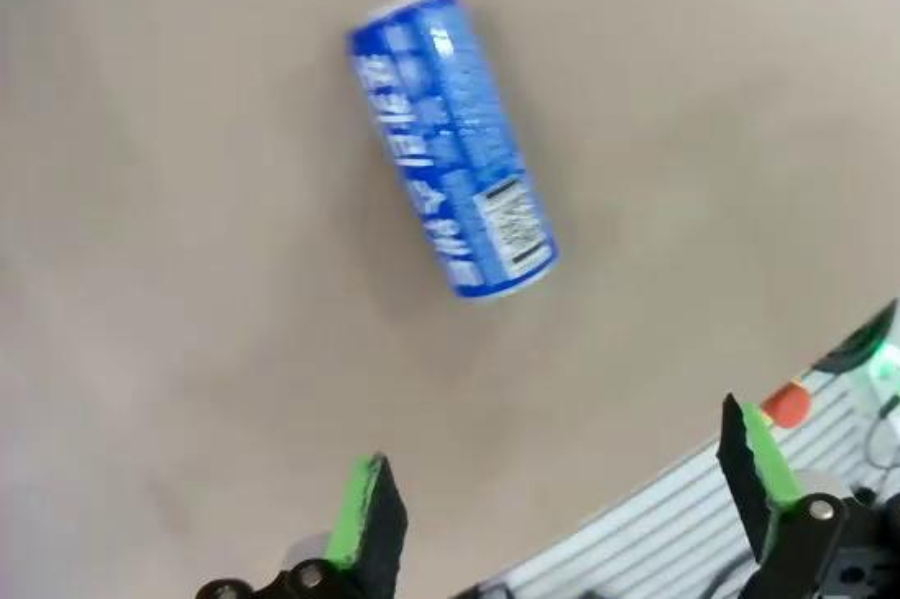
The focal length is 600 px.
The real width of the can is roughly 2.0 in.
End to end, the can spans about 5.1 in.
